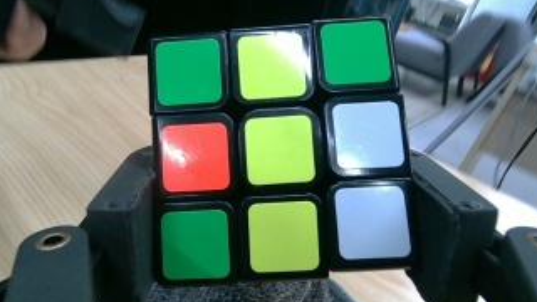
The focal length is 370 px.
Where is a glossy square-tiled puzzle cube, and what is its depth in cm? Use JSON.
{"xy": [279, 151], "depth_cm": 8.3}
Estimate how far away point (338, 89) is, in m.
0.084
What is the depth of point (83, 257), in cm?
6.1
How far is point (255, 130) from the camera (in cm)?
8.3
